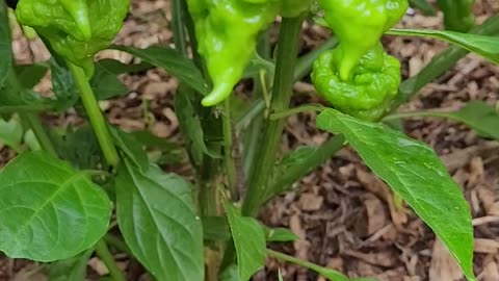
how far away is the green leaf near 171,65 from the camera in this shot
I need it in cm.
Roughly 81.6 centimetres from the viewpoint.
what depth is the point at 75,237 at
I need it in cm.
74.4 centimetres or so.
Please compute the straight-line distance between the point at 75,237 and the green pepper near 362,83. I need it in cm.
My estimate is 16.8 centimetres.
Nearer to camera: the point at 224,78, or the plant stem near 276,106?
The point at 224,78 is in front.
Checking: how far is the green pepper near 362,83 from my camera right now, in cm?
The camera is 67.8 centimetres from the green pepper near 362,83.
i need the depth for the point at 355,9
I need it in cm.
It's roughly 61.8 centimetres from the lens.
